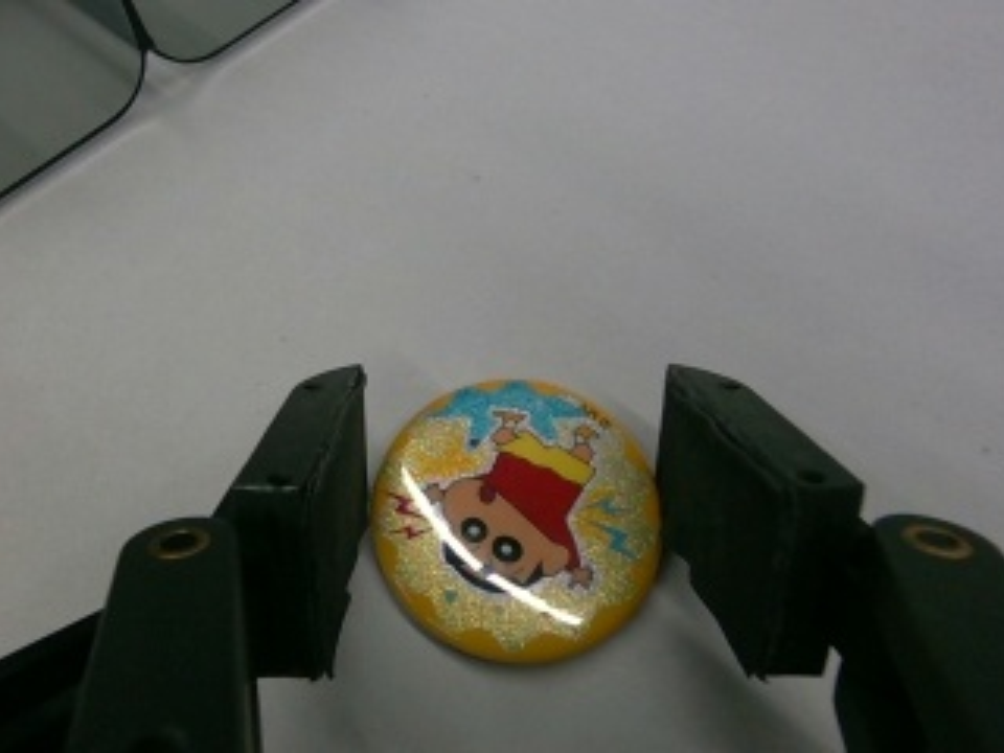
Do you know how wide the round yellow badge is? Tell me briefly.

4.2cm or so.

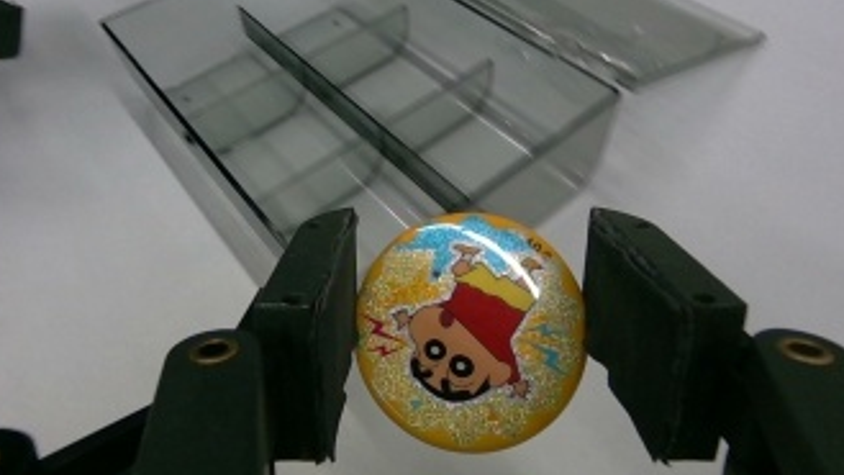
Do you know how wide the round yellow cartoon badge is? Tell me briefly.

3.5cm or so.

